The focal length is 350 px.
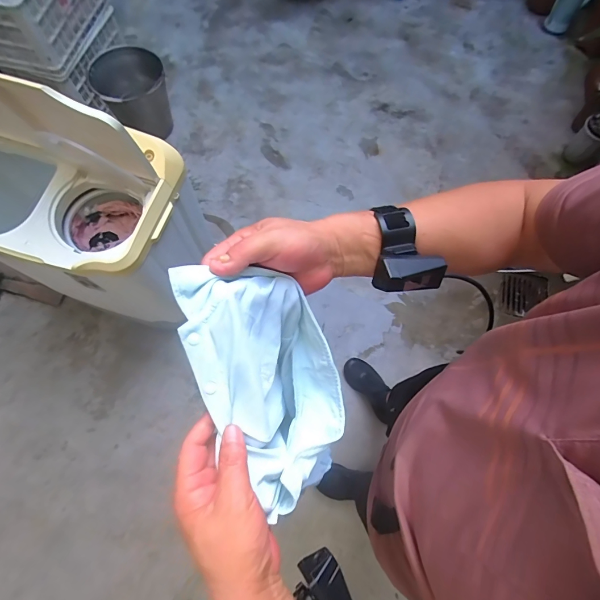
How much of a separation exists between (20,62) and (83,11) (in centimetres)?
31.8

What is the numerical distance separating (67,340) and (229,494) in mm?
1364

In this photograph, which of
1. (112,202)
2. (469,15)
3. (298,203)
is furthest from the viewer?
(469,15)

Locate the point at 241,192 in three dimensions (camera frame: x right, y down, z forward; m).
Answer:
(-0.264, -0.480, 1.573)

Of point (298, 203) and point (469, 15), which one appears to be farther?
point (469, 15)

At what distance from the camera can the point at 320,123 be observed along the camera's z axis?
1.642m

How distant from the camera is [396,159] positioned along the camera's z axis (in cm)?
169.0

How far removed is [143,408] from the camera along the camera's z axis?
1.368 meters

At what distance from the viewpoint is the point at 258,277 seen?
0.325m

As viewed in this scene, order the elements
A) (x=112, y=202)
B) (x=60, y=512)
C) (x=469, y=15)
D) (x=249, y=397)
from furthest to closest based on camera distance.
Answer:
(x=469, y=15), (x=60, y=512), (x=112, y=202), (x=249, y=397)

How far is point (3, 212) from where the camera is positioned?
3.282ft

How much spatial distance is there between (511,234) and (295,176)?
139.3 centimetres

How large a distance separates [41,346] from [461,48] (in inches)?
94.06

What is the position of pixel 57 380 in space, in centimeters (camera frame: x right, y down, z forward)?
(-90.9, 30.3, 131.3)

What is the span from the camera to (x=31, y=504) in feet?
3.958

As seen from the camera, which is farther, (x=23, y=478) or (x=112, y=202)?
(x=23, y=478)

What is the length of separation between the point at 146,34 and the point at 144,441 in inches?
73.50

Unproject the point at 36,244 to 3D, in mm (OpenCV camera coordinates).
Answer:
(-609, -129, 811)

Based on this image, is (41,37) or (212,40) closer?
(41,37)

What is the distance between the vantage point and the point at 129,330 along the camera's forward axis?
4.616ft

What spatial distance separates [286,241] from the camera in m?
0.308

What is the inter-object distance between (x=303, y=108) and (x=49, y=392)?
1.591 meters

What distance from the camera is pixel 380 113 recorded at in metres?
1.715
